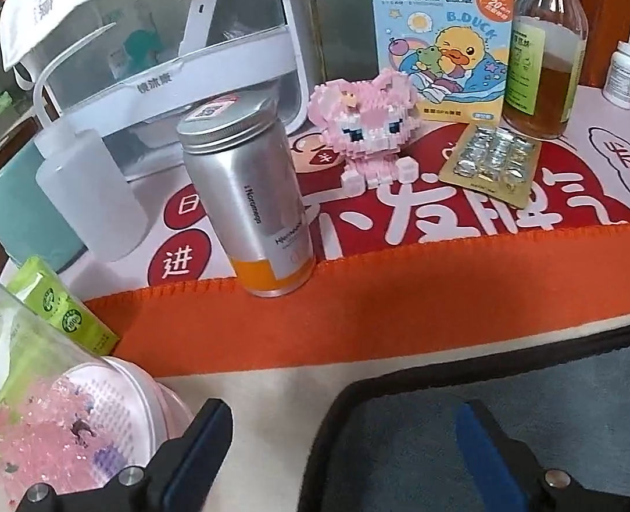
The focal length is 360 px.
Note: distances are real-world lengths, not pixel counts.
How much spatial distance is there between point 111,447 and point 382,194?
9.42 inches

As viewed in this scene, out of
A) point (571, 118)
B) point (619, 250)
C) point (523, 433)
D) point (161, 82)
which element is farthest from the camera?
point (571, 118)

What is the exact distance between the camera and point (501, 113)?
30.6 cm

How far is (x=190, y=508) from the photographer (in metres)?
0.062

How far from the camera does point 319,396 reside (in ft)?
0.566

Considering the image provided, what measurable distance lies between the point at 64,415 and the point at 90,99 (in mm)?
279

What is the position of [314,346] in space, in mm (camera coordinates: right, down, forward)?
(0, 50, 193)

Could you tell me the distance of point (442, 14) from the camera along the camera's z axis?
0.243 m

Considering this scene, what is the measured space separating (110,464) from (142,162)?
320mm

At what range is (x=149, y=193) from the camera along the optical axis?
336mm

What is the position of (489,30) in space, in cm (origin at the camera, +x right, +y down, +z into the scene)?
(14.4, -20.6, 24.1)

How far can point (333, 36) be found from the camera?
42.3 centimetres

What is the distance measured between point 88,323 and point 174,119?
0.219 meters

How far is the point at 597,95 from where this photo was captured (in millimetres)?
373

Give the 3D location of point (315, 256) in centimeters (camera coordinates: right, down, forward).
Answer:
(0.0, 0.0, 23.7)

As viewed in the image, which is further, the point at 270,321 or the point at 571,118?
the point at 571,118

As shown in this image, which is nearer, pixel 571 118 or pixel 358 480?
pixel 358 480

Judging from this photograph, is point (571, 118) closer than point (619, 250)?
No

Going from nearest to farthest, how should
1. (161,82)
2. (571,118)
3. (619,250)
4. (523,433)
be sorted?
1. (523,433)
2. (619,250)
3. (161,82)
4. (571,118)

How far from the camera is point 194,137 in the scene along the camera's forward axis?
0.149 meters

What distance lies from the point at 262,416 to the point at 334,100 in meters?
0.202

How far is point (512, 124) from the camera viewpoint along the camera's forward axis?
0.308 metres

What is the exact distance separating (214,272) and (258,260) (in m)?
0.062
